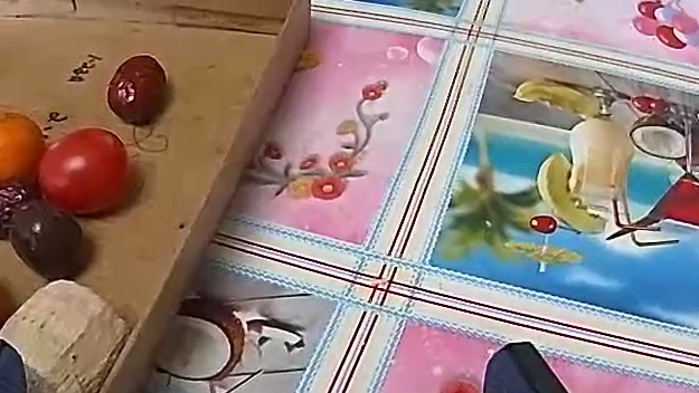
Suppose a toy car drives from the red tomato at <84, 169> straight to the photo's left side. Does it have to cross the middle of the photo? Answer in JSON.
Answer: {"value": "no"}
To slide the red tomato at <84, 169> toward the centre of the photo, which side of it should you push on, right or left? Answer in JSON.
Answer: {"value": "left"}
